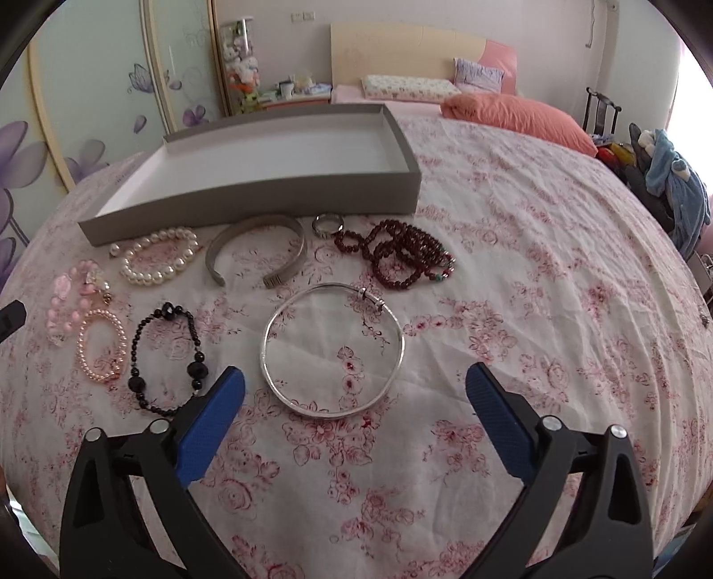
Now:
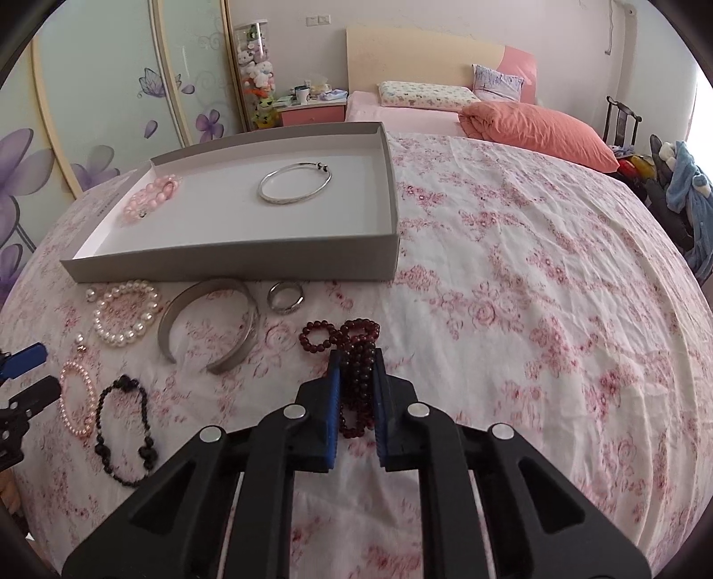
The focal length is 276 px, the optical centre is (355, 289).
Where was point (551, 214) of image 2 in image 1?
[532, 177]
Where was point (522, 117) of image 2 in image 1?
[503, 107]
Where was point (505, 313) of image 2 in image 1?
[504, 237]
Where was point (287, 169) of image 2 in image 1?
[303, 141]
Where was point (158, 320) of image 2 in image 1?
[200, 255]
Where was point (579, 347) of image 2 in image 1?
[567, 266]
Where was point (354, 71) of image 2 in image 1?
[337, 66]
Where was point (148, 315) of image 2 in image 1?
[190, 251]
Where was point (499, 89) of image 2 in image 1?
[480, 82]
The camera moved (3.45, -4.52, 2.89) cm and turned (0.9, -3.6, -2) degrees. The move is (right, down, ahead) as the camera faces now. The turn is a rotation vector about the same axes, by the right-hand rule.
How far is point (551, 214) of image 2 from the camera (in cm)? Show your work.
Match in image 1: (532, 177)
Lens distortion: too large to triangulate
Depth ≈ 20.8 cm
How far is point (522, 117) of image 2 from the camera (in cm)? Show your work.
Match in image 1: (503, 107)
Lens distortion: too large to triangulate
Depth ≈ 78.6 cm
